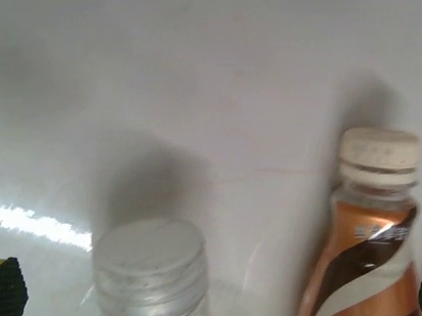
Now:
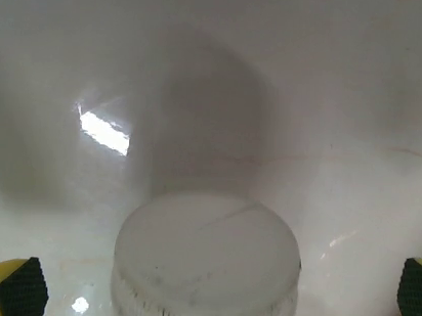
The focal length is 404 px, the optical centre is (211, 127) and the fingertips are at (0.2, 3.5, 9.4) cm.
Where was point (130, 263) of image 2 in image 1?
[104, 260]
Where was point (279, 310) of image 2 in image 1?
[193, 268]
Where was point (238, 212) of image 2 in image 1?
[164, 225]
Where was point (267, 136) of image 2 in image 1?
[177, 177]
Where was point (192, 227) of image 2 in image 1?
[138, 236]
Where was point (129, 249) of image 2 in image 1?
[103, 255]
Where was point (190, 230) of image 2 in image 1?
[137, 238]
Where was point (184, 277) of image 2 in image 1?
[137, 260]
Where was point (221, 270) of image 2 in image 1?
[157, 252]
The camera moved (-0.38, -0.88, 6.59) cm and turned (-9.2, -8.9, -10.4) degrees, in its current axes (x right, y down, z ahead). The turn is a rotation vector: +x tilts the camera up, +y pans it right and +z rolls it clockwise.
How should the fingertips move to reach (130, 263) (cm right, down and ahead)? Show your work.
In image 1: (104, 260)
Lens distortion: small
With the camera's turn undone = (104, 260) rotated by (9.2, 8.9, 10.4) degrees = (156, 174)
Parallax in y = 174 − 263 = -89 px
Pixels from centre = 174 − 127 = 47 px
Depth = (focal length × move down − pixels from centre × move ahead) / parallax = (404 × (-0.88) − 47 × 6.59) / (-89) = (-355.52 − 309.73) / (-89) = -665.25 / (-89) = 7.5 cm
Right of the camera = (x − centre x) × depth / focal length = (130 − 211) × 7.5 / 404 = -1.5 cm
Down from the camera = (y − centre y) × depth / focal length = (263 − 127) × 7.5 / 404 = 2.5 cm
Offset = (right, down, depth) − fingertips = (-1.5, 2.5, 7.5) − (0.2, 3.5, 9.4) = (-1.7, -1.0, -1.9) cm
Between the fingers? maybe
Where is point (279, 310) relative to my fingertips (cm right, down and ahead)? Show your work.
In image 1: (193, 268)
Lens distortion: small
With the camera's turn undone = (193, 268) rotated by (9.2, 8.9, 10.4) degrees = (237, 199)
Parallax in y = 199 − 310 = -111 px
Pixels from centre = 199 − 127 = 72 px
Depth = (focal length × move down − pixels from centre × move ahead) / parallax = (404 × (-0.88) − 72 × 6.59) / (-111) = (-355.52 − 474.48) / (-111) = -830 / (-111) = 7.5 cm
Right of the camera = (x − centre x) × depth / focal length = (279 − 211) × 7.5 / 404 = 1.3 cm
Down from the camera = (y − centre y) × depth / focal length = (310 − 127) × 7.5 / 404 = 3.4 cm
Offset = (right, down, depth) − fingertips = (1.3, 3.4, 7.5) − (0.2, 3.5, 9.4) = (1.1, -0.1, -1.9) cm
Between the fingers? yes
